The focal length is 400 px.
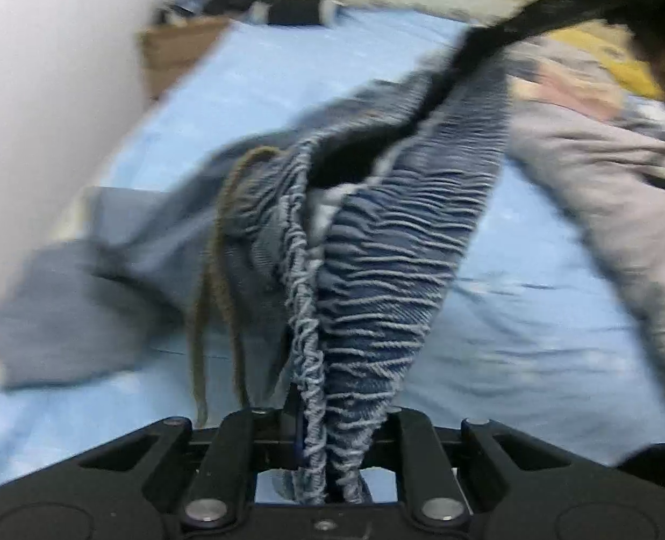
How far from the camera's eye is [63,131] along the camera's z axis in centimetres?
99.0

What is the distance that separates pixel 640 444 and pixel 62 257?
0.811 metres

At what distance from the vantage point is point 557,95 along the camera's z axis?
60.2cm

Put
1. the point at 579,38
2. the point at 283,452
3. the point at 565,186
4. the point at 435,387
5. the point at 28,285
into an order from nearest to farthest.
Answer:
the point at 283,452
the point at 435,387
the point at 28,285
the point at 565,186
the point at 579,38

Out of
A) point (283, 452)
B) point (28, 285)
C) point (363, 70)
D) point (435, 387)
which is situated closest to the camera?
point (283, 452)

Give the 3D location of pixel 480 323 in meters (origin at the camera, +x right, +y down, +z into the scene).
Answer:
(0.177, 0.062, 0.452)

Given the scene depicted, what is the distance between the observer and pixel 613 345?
0.424 meters

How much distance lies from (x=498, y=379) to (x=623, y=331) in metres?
0.222

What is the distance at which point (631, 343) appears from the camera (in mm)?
423

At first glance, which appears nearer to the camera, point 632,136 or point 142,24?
point 632,136

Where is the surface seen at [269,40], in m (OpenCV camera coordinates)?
(-0.195, -0.725, 1.098)

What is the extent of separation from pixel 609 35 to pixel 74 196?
210.6 cm

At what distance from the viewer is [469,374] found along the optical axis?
1.328 feet

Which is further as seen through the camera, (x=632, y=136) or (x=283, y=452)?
(x=632, y=136)

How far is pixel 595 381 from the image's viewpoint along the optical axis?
395mm

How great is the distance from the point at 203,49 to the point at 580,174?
51.58 inches

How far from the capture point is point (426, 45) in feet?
3.489

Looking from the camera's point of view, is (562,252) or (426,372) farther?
(562,252)

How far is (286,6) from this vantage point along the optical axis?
3.839 feet

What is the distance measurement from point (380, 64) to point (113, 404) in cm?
96.6

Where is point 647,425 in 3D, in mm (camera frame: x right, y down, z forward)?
(392, 184, 350)

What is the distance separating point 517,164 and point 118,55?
1360 mm

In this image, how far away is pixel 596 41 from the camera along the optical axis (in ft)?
3.655
